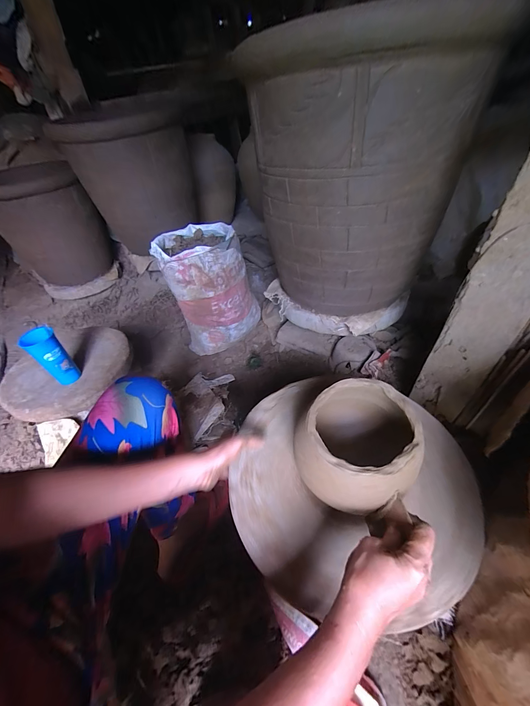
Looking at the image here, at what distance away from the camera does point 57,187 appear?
1028mm

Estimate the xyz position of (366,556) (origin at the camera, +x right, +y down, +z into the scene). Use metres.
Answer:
(0.093, 0.187, 0.259)

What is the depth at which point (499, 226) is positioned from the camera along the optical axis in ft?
1.23

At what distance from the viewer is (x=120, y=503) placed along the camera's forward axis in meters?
0.33

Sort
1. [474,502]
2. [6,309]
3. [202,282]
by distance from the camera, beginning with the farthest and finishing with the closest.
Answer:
[6,309], [202,282], [474,502]

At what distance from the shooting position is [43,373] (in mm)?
796

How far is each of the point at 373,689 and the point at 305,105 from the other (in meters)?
0.86

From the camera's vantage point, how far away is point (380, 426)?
43.3 cm

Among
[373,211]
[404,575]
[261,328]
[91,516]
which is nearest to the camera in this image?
[404,575]

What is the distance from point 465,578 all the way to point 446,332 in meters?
0.36

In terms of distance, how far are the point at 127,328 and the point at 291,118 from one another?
43.51 inches

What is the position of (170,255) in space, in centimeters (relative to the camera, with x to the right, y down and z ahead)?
(-29.6, -30.5, 88.4)

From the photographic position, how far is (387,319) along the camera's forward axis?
75.3 centimetres

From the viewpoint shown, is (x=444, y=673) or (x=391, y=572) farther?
(x=444, y=673)

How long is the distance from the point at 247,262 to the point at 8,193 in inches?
35.22

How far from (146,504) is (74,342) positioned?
759 mm

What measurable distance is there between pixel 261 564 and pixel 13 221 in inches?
57.43

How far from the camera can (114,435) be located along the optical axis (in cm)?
38.4

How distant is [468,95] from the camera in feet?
1.39

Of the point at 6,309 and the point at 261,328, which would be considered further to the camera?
the point at 6,309

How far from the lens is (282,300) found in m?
0.82

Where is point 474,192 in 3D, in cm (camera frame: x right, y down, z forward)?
(58.9, -45.2, 79.2)

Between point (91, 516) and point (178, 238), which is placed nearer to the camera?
point (91, 516)
